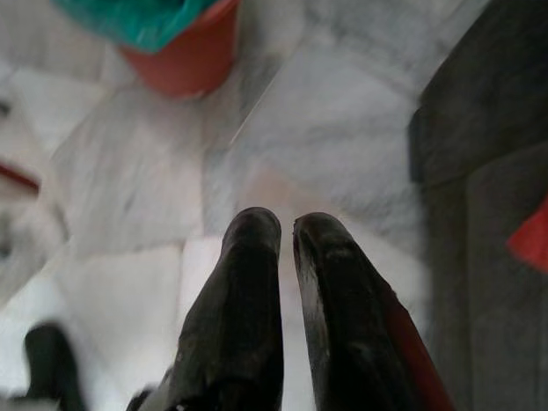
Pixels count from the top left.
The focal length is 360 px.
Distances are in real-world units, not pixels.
direct distance the spot at pixel x=85, y=253–the spot at pixel x=113, y=198: 11.0 centimetres.
distance the spot at pixel x=40, y=341 to the spot at pixel x=92, y=369: 10.3 centimetres.
camera range to the spot at pixel x=13, y=349: 60.6 centimetres.
est. distance the spot at pixel x=13, y=349 to the spot at pixel x=250, y=168: 51.7 centimetres.
